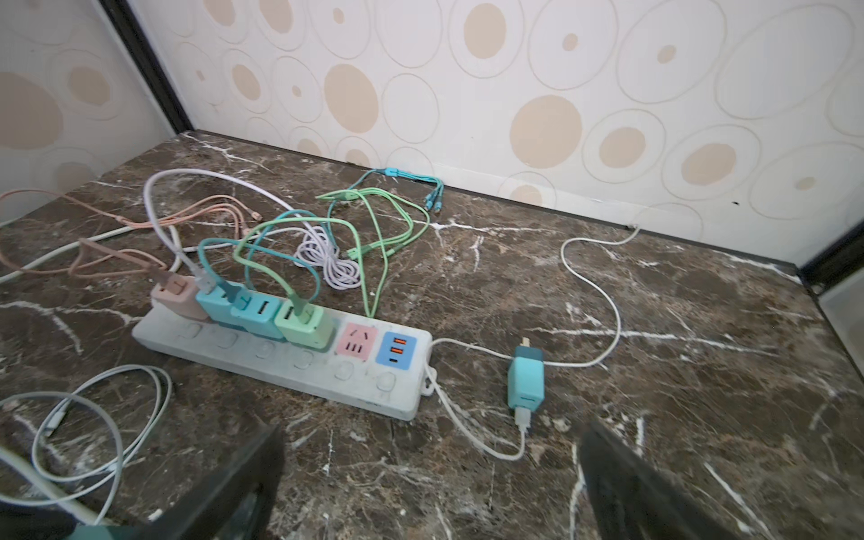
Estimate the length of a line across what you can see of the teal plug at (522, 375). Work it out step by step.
Real size ≈ 3.2 cm
Opposite edges: (508, 375), (543, 375)
Size in pixels = 543 − 508 = 35 px
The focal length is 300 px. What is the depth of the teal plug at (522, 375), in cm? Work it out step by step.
Depth = focal length × real size ÷ size in pixels = 300 × 3.2 ÷ 35 = 27.4 cm
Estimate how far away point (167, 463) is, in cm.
25.9
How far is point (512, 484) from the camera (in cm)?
25.5
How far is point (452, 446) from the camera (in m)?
0.273
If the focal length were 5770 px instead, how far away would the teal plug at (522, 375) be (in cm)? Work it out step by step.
Depth = focal length × real size ÷ size in pixels = 5770 × 3.2 ÷ 35 = 527.5 cm
